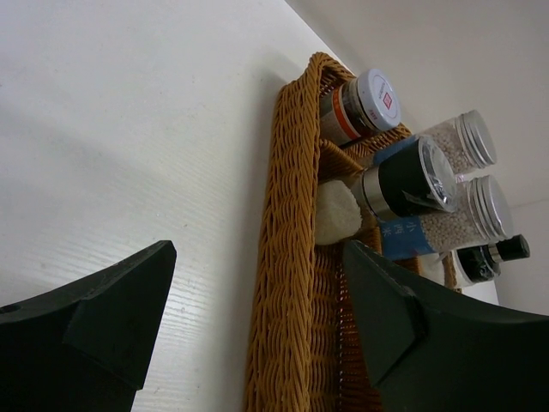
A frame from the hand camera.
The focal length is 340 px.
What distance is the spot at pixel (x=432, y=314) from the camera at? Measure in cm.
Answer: The depth of the spot at pixel (x=432, y=314) is 7 cm.
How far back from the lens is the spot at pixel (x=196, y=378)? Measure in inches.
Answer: From the lens, the spot at pixel (x=196, y=378) is about 9 in away.
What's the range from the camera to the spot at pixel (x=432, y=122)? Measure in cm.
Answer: The z-distance from the camera to the spot at pixel (x=432, y=122) is 66 cm.
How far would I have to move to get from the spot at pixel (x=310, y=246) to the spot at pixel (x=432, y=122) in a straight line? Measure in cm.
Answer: The distance from the spot at pixel (x=310, y=246) to the spot at pixel (x=432, y=122) is 55 cm.
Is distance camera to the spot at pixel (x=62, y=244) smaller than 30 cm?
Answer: Yes
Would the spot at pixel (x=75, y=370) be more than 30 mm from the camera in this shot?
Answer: Yes
